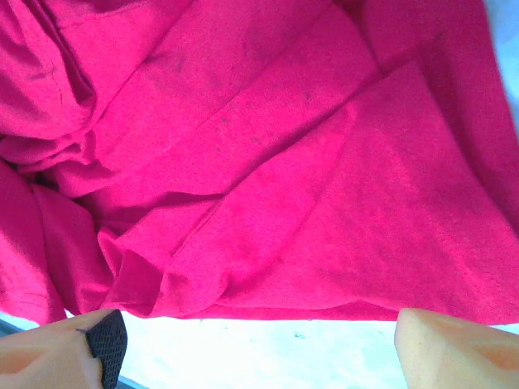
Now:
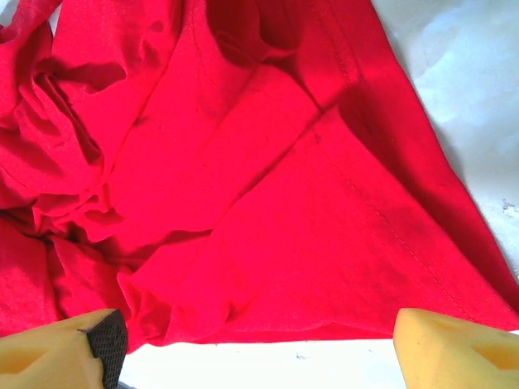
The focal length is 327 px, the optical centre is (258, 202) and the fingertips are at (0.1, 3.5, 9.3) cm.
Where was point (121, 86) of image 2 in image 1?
[135, 10]
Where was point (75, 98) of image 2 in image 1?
[70, 19]
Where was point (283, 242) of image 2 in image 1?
[312, 212]
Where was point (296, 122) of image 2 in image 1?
[347, 81]
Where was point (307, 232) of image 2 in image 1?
[345, 203]
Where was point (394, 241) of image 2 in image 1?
[445, 219]
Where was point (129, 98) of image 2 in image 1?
[145, 27]
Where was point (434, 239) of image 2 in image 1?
[488, 221]
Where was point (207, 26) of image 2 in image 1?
out of view
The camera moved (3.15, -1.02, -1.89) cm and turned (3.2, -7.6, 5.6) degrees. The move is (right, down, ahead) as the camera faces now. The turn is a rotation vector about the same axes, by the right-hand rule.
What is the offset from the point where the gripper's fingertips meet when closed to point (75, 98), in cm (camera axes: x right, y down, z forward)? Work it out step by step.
In image 1: (70, 19)
Lens distortion: small
With the camera's turn undone = (70, 19) rotated by (-3.2, 7.6, -5.6) degrees = (114, 68)
Disparity in x = 114 - 75 = 39 px
Pixels from centre = 114 - 258 = -144 px
Depth = (focal length × move right - pixels from centre × move ahead) / disparity = (327 × 3.15 - (-144) × (-1.89)) / 39 = (1030.05 - 272.16) / 39 = 757.89 / 39 = 19.4 cm
Right of the camera ≈ -11.0 cm
Down from the camera ≈ -6.3 cm
Offset = (right, down, depth) - fingertips = (-11.0, -6.3, 19.4) - (0.1, 3.5, 9.3) = (-11.1, -9.8, 10.1) cm
Between the fingers? no
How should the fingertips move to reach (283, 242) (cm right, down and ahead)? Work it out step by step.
In image 1: (312, 212)
Lens distortion: small
With the camera's turn undone = (312, 212) rotated by (-3.2, 7.6, -5.6) degrees = (360, 223)
Disparity in x = 360 - 283 = 77 px
Pixels from centre = 360 - 258 = 102 px
Depth = (focal length × move right - pixels from centre × move ahead) / disparity = (327 × 3.15 - 102 × (-1.89)) / 77 = (1030.05 - (-192.78)) / 77 = 1222.83 / 77 = 15.9 cm
Right of the camera = (x - centre x) × depth / focal length = (283 - 258) × 15.9 / 327 = 1.2 cm
Down from the camera = (y - centre y) × depth / focal length = (242 - 202) × 15.9 / 327 = 1.9 cm
Offset = (right, down, depth) - fingertips = (1.2, 1.9, 15.9) - (0.1, 3.5, 9.3) = (1.1, -1.6, 6.6) cm
Between the fingers? no
